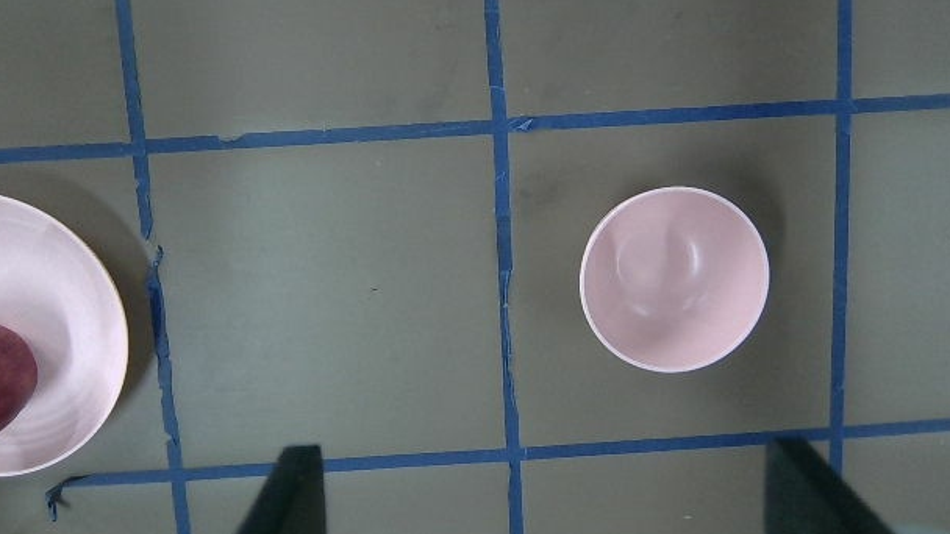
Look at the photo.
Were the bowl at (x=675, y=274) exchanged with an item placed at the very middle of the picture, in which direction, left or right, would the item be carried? right
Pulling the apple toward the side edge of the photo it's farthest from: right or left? right
